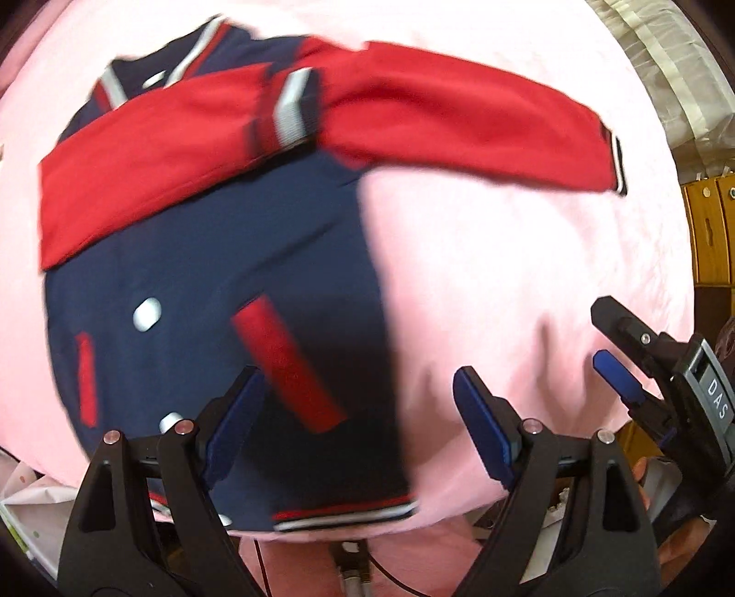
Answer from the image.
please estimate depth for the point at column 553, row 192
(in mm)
167
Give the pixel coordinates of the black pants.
Black pants not found.
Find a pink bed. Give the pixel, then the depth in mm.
column 506, row 276, 160 millimeters
